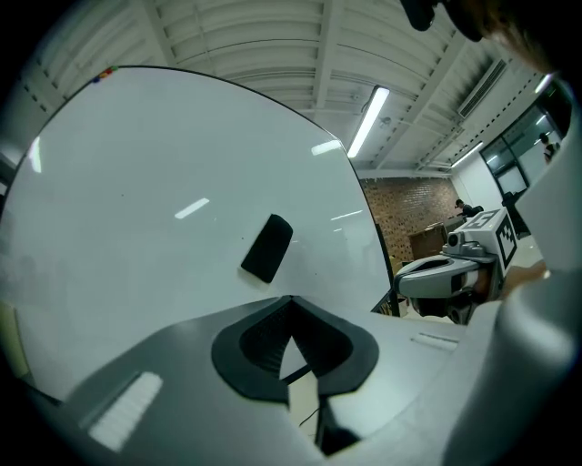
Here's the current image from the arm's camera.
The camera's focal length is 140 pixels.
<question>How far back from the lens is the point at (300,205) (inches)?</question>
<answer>about 13.2 inches</answer>
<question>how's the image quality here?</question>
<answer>Soft and slightly blurry, with dark fisheye corners.</answer>
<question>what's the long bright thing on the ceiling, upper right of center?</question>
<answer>It's a lit tube-style ceiling light.</answer>
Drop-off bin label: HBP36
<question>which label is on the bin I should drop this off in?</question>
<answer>The drop-off bin label is HBP36.</answer>
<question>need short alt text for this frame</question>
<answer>Fisheye wrist-camera view of a robot gripper in an indoor workspace with a white beamed ceiling.</answer>
